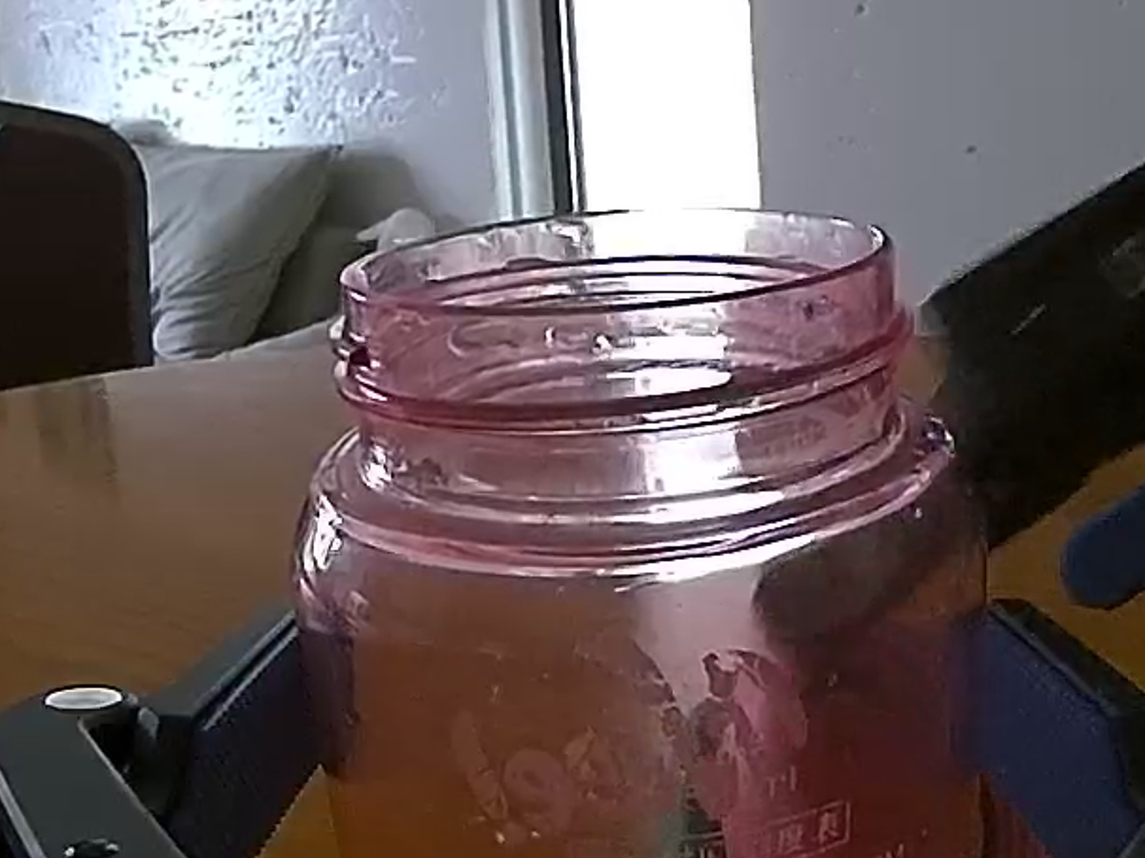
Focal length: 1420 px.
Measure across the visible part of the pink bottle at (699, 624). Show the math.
True size: about 6.1 cm
Opposite edges: (303, 617), (963, 630)
Size in the image = sqrt((963 - 303)^2 + (630 - 617)^2) = 660 px
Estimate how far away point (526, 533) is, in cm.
11.8
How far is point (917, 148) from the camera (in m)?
1.564
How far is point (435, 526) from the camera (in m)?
0.121
